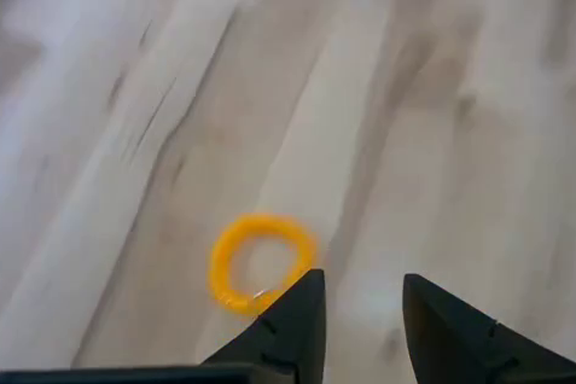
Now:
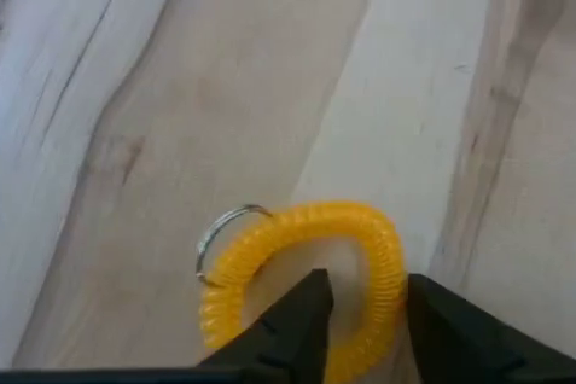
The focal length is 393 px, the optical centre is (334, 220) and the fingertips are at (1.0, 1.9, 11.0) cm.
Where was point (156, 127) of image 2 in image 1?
[191, 152]
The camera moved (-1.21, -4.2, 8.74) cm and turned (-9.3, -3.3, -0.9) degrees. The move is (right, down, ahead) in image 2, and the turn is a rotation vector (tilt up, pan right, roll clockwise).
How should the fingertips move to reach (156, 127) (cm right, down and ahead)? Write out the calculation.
Same point in image 1: (191, 152)
Lens distortion: small
Without the rotation = (191, 152) rotated by (9.3, 3.3, 0.9) degrees = (212, 84)
Parallax in x = 212 − 156 = 56 px
Pixels from centre = 212 − 334 = -122 px
Depth = (focal length × move right − pixels from centre × move ahead) / parallax = (393 × (-1.21) − (-122) × 8.74) / 56 = (-475.53 − (-1066.28)) / 56 = 590.75 / 56 = 10.5 cm
Right of the camera = (x − centre x) × depth / focal length = (156 − 334) × 10.5 / 393 = -4.8 cm
Down from the camera = (y − centre y) × depth / focal length = (127 − 220) × 10.5 / 393 = -2.5 cm
Offset = (right, down, depth) − fingertips = (-4.8, -2.5, 10.5) − (1.0, 1.9, 11.0) = (-5.8, -4.4, -0.5) cm
Between the fingers? no
